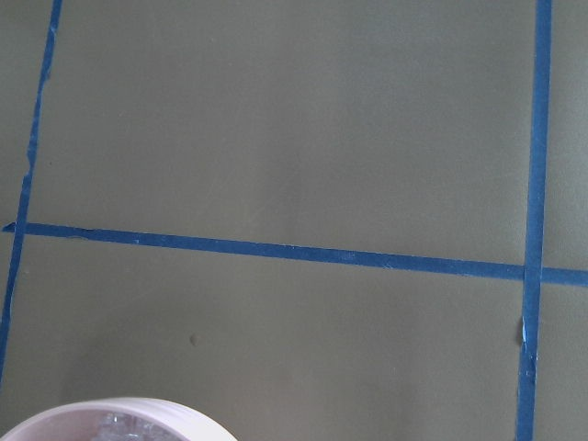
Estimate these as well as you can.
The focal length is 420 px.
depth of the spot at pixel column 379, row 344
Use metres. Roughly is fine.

0.30 m

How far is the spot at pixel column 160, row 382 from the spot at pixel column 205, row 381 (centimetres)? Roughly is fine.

4 cm

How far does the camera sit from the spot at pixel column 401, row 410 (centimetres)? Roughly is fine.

29 cm

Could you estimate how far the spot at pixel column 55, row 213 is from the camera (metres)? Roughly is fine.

0.36 m

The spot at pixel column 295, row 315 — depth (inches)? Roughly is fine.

12 in

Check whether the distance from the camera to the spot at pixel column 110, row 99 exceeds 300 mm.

Yes

